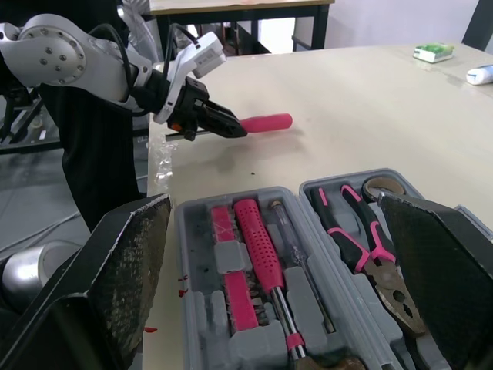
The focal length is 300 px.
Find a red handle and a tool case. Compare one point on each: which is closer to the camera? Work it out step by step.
Red handle: pixel (266, 264), depth: about 24.2 cm
Tool case: pixel (365, 333), depth: about 20.2 cm
Depths: 20.2 < 24.2
Closer to the camera: tool case
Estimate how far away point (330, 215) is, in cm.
28.4
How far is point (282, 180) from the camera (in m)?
0.35
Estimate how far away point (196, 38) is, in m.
0.34
